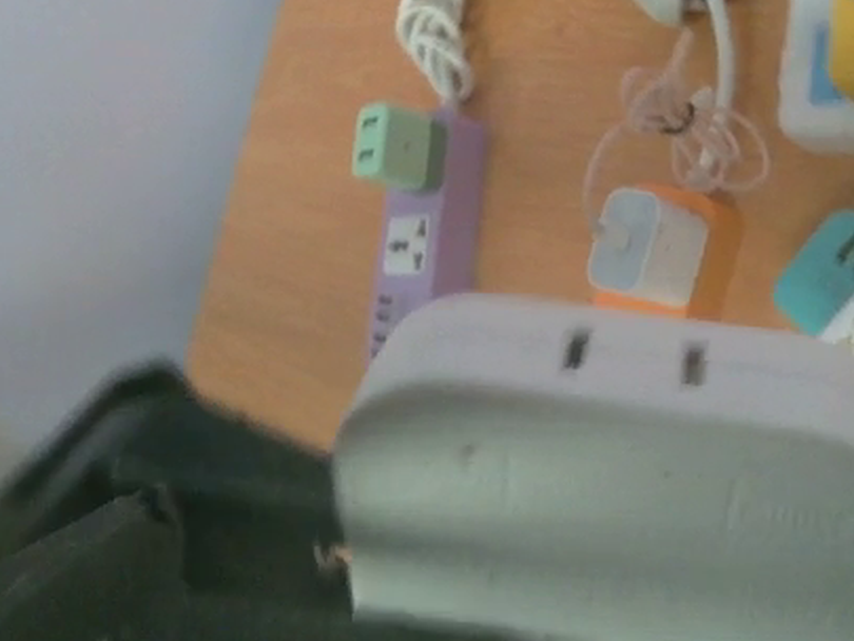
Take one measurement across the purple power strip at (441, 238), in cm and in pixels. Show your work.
Real span ≈ 5.7 cm
Edge pixels: (381, 229), (475, 243)
Span in pixels = √((475 - 381)² + (243 - 229)²) = 95 px
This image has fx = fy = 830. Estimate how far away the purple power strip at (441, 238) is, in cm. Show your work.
Distance = focal length · real span / span in pixels = 830 · 5.7 / 95 = 49.8 cm
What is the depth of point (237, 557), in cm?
14.3
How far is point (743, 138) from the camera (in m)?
0.391
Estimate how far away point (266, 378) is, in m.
0.591
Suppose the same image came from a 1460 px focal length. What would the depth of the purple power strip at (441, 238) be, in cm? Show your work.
Distance = focal length · real span / span in pixels = 1460 · 5.7 / 95 = 87.6 cm
